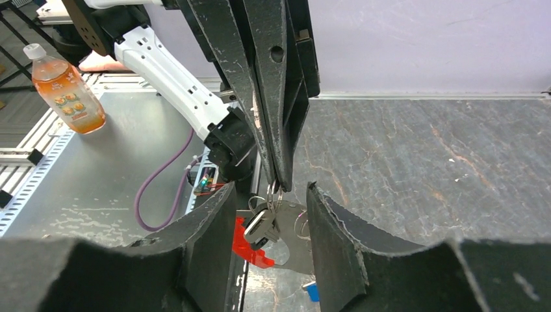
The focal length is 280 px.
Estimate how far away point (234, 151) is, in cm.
44.5
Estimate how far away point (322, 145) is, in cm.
60.4
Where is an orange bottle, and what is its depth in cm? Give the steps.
Location: (62, 88)
Opposite edges: (45, 99), (79, 75)
Span in the image = sqrt((79 - 45)^2 + (99 - 75)^2) = 42 px
Actual span ≈ 8.3 cm
Depth = focal length * actual span / span in the image = 280 * 8.3 / 42 = 55.3 cm
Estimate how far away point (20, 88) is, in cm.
218.5
